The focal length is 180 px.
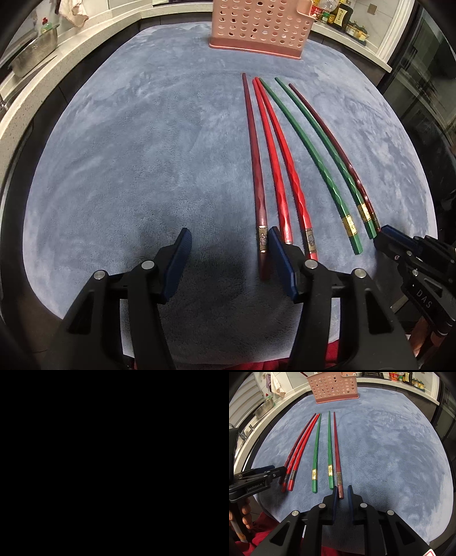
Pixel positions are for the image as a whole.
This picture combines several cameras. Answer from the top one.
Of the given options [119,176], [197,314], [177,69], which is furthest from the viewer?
[177,69]

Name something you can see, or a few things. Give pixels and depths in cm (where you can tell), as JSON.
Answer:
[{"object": "blue mat", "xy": [128, 141], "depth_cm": 14.7}, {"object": "steel bowl", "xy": [34, 57]}, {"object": "pink perforated holder", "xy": [258, 28]}]

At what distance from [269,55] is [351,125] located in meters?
0.19

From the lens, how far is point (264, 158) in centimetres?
15.3

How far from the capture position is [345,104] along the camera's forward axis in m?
0.22

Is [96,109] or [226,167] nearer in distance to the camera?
[226,167]

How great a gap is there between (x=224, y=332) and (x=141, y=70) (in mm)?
331

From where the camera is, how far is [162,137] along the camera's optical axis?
0.499 feet

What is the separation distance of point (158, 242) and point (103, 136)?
0.425 ft

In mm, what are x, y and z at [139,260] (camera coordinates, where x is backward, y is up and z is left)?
(-108, -56, 65)

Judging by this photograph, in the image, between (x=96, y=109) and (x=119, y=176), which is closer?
(x=119, y=176)

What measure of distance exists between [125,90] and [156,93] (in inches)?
2.18

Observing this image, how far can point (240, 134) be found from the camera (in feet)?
0.53

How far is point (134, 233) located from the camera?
11.6 cm

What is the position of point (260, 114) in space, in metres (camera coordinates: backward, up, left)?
(-0.176, 0.076, -0.034)

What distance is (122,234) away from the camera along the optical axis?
0.374 feet

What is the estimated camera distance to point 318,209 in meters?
0.14

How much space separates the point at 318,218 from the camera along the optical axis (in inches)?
5.25
